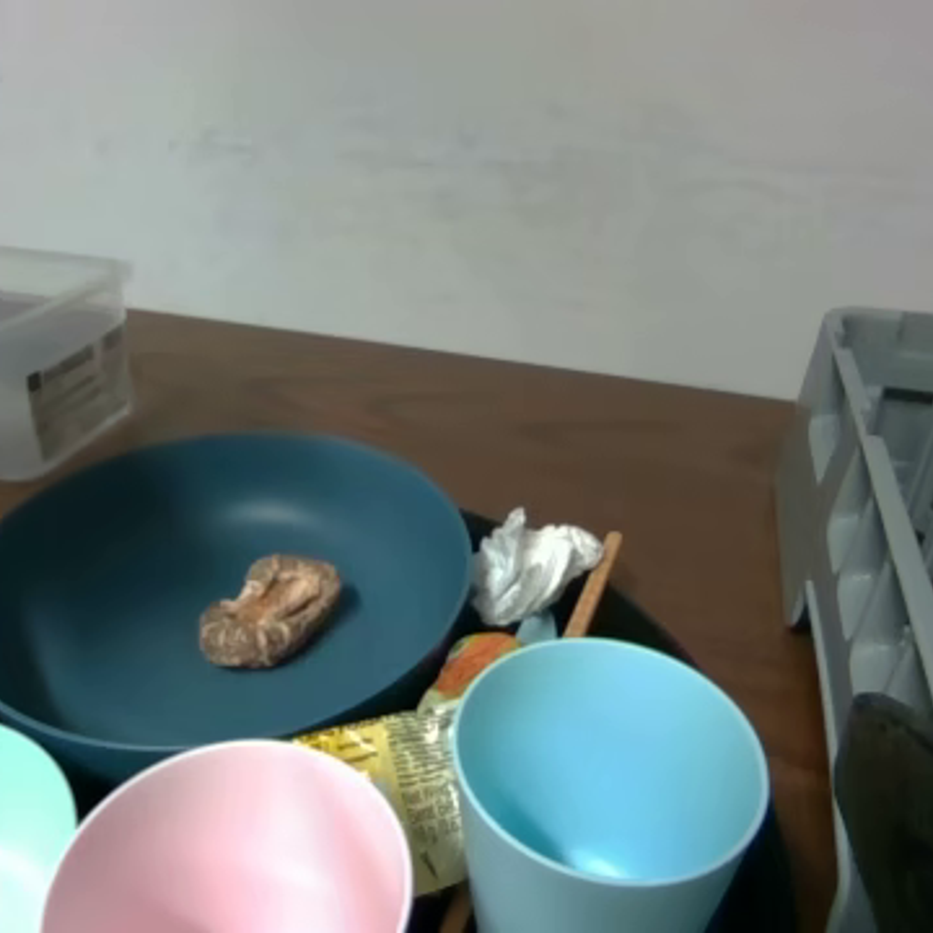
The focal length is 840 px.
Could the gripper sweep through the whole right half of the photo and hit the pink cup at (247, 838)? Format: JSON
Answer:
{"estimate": "no"}
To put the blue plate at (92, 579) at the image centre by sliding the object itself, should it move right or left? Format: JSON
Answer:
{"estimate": "right"}
